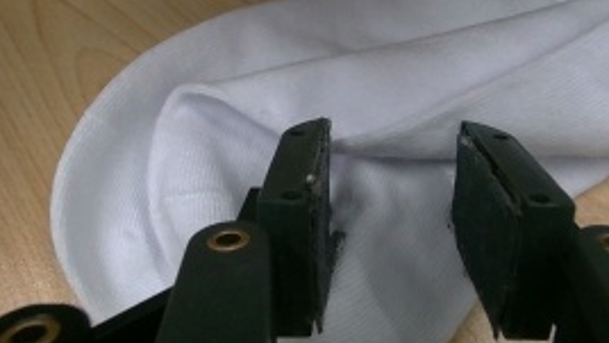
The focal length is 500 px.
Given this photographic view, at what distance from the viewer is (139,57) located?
0.129 metres

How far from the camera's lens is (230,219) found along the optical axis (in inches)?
3.86

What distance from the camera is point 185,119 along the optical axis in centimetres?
10.7

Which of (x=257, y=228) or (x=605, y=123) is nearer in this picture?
(x=257, y=228)

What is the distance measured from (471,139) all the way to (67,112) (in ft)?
0.335

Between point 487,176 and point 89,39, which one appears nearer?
point 487,176

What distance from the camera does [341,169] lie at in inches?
4.00

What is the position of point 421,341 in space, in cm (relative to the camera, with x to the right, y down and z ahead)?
(2.1, 3.0, 8.8)

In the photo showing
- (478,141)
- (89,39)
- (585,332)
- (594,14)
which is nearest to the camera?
(585,332)

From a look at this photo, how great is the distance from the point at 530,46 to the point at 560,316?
0.206 ft

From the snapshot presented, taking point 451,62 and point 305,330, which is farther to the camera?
point 451,62

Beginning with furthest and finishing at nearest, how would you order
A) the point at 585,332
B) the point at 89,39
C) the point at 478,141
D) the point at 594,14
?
the point at 89,39
the point at 594,14
the point at 478,141
the point at 585,332

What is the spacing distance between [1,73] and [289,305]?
11.4cm

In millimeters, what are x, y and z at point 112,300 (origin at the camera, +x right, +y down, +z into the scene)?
(-34, 23, 94)

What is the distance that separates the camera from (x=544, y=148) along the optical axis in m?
0.098

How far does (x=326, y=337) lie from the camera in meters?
0.086

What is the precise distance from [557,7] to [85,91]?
123mm

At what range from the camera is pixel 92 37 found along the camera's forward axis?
0.145 meters

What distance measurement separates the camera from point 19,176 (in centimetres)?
12.4

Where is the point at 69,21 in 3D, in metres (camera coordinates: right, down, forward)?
(-0.068, -0.044, 0.149)

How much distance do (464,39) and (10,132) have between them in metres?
0.114

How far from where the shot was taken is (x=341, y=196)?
99 mm

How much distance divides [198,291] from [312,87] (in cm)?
5.8
